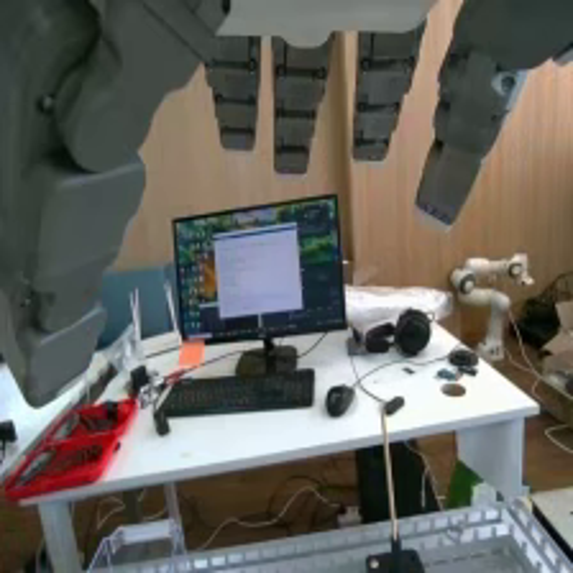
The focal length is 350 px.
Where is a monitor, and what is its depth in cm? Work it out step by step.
Location: (259, 274)
Edges: (180, 294), (341, 279)
Apparent size = √((341 - 180)² + (294 - 279)²) = 162 px
True size ≈ 52.5 cm
Depth = focal length · true size / apparent size = 350 · 52.5 / 162 = 113.4 cm
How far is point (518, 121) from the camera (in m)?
2.649
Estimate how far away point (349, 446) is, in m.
0.793
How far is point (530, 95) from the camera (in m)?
2.637
